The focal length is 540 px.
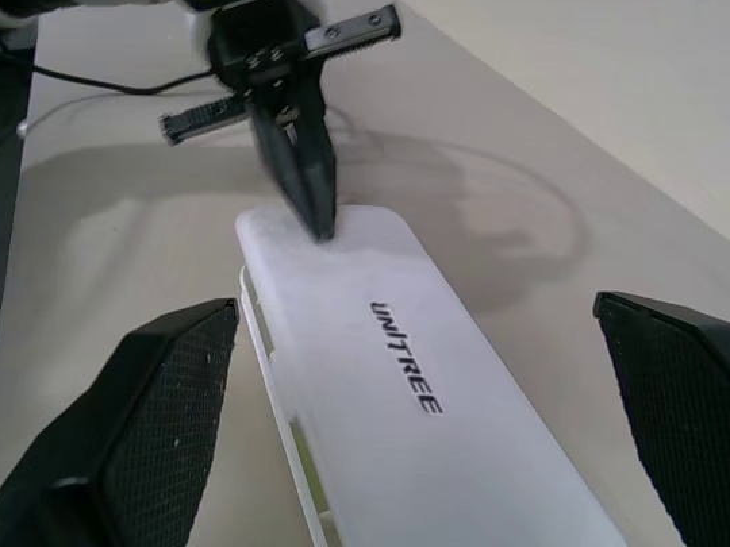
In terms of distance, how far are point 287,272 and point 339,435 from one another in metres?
0.080

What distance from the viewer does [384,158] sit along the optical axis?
0.356 m

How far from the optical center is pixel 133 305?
0.881ft

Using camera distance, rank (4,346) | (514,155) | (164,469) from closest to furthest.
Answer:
1. (164,469)
2. (4,346)
3. (514,155)

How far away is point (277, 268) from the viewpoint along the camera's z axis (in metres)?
0.224

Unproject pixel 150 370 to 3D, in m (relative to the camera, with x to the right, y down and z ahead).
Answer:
(-0.027, 0.012, 0.067)

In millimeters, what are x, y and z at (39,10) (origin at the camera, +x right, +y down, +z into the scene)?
(-174, -141, 287)

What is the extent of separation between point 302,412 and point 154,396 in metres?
0.114

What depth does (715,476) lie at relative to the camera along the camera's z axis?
0.067 meters

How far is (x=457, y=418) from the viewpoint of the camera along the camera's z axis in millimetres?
171

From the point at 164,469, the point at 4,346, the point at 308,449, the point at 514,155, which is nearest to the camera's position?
the point at 164,469

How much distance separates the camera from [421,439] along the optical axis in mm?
163

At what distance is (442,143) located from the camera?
1.218 feet

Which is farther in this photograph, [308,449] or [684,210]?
[684,210]

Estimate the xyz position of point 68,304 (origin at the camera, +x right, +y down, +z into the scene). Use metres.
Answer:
(-0.150, 0.016, 0.272)

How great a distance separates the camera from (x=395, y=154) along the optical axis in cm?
36.0

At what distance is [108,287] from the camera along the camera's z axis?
279 mm

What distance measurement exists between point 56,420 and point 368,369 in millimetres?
127

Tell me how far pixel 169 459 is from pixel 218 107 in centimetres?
21.3

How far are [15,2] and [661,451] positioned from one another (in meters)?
0.343

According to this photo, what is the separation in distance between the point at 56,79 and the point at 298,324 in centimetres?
37.3

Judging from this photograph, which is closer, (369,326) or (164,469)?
(164,469)

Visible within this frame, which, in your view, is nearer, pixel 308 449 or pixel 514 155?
pixel 308 449
